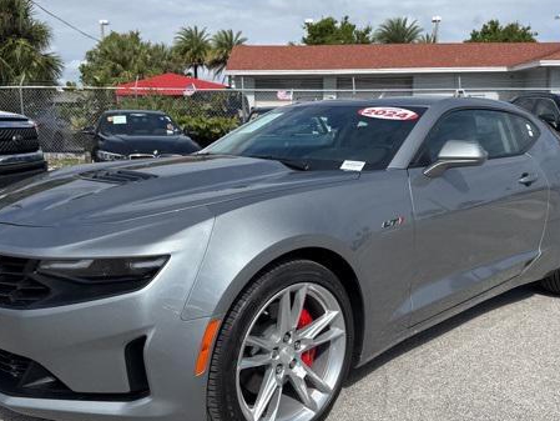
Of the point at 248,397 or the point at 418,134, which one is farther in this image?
the point at 418,134

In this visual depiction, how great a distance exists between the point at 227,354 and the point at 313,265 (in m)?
0.53

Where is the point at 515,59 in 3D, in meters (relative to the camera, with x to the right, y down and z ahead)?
(10.03, -6.42, 25.69)

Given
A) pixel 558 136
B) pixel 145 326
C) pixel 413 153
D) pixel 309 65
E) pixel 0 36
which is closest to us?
pixel 145 326

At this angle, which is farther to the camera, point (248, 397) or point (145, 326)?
point (248, 397)

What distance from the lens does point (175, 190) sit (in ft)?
8.58

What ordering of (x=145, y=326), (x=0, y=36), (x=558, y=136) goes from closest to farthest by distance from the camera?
(x=145, y=326) → (x=558, y=136) → (x=0, y=36)

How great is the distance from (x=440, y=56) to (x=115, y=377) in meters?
26.6

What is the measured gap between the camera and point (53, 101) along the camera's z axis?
14.3 m

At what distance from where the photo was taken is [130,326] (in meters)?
2.04

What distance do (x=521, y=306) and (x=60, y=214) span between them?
129 inches

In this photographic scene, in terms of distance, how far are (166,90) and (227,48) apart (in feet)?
107

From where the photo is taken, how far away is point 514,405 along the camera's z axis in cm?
287

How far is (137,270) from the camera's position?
6.84ft

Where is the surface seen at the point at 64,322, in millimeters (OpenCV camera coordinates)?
(-743, 386, 2059)

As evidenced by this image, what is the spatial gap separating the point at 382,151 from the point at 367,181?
397 millimetres

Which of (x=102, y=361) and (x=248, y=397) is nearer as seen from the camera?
(x=102, y=361)

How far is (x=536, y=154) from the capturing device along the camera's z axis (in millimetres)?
4047

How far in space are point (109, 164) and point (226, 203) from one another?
1.44 m

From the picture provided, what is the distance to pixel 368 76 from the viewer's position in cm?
2675

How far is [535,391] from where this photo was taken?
9.86ft

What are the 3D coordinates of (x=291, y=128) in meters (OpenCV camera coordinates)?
(0.07, -0.51, 3.73)

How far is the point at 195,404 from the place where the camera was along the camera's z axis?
6.97ft
